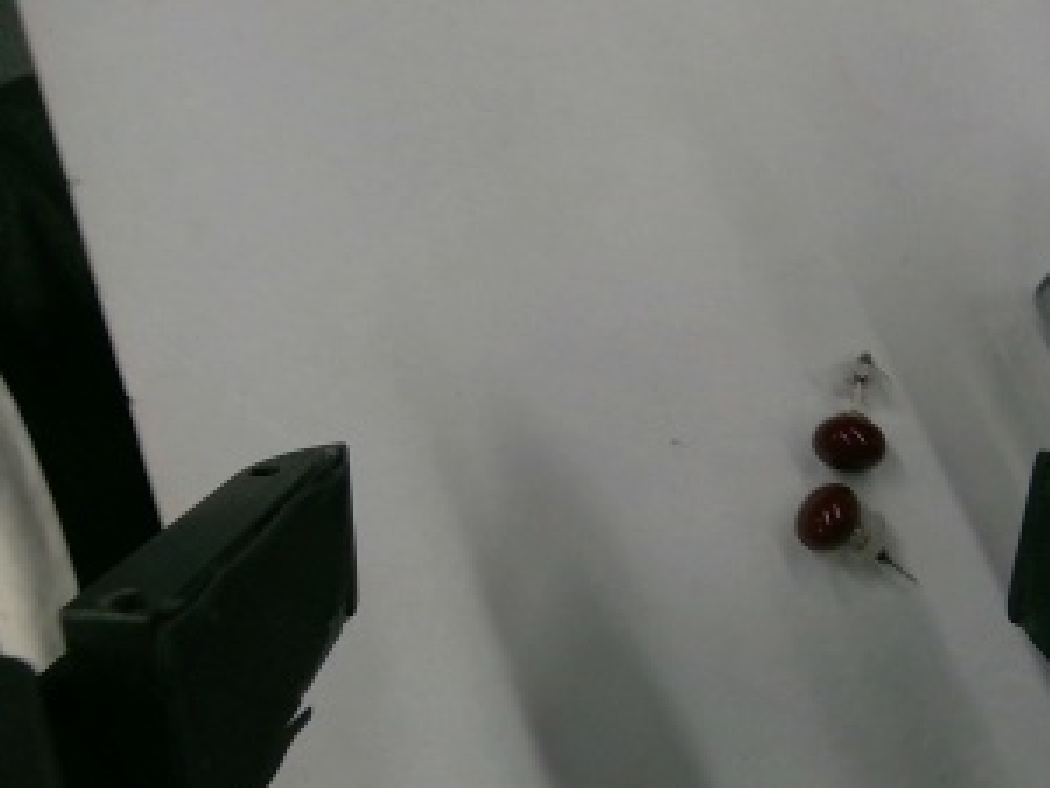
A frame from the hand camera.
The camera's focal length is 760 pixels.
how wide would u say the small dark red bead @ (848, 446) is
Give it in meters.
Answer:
0.010
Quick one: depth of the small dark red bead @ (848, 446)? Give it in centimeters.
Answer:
12.1
